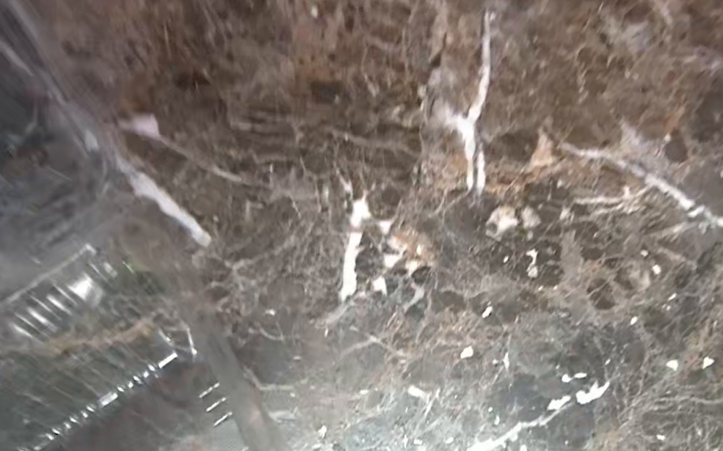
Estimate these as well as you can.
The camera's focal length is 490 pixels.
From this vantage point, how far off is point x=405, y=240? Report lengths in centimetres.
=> 21.0 cm.
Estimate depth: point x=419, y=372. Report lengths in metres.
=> 0.212 m.
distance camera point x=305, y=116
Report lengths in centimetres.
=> 20.0 cm.
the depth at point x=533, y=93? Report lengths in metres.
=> 0.224 m.
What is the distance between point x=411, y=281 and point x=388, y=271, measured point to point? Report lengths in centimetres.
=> 1.1 cm.
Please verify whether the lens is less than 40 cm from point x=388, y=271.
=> Yes.
